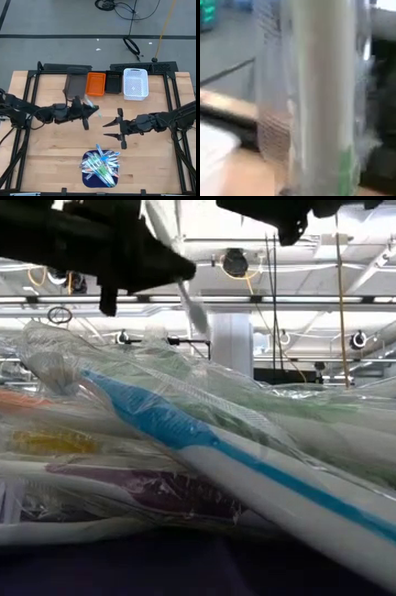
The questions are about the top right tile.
Quick check: how far is the surface at (x=235, y=16) from the surface at (x=240, y=72)? (in inches) Roughly is fine. Leave out the unit.
Answer: 80
Tell me the distance from the camera to the surface at (x=392, y=18). (in inches) Roughly is fine. Leave out the unit.
Answer: 42
What is the distance between the camera and the surface at (x=221, y=26)? (in inches) Roughly is fine. Leave out the unit.
Answer: 207
The surface at (x=235, y=16) — depth? (in inches) Roughly is fine. Leave out the unit.
Answer: 223
